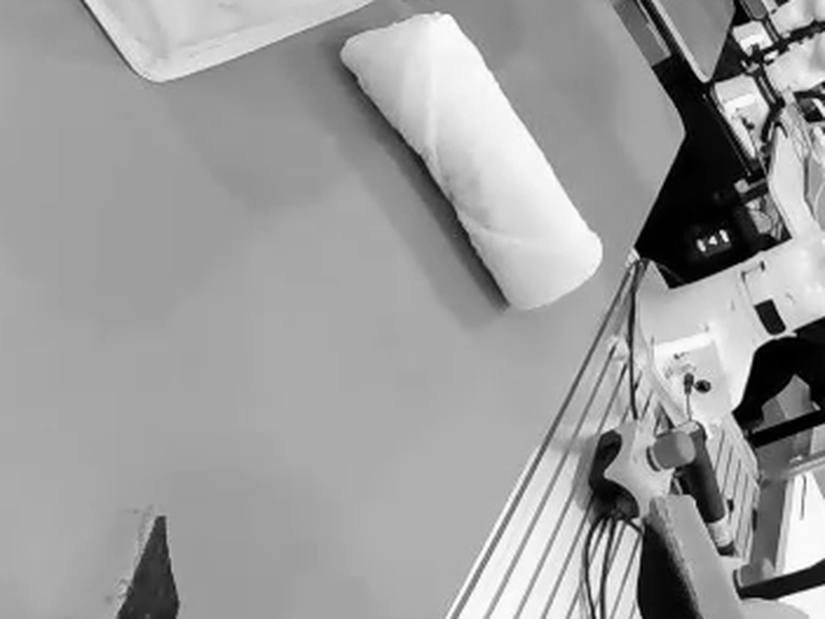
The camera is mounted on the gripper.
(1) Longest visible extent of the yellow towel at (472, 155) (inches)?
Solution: 8.4
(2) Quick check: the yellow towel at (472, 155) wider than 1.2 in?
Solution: yes
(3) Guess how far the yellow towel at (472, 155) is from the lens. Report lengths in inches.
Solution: 21.7
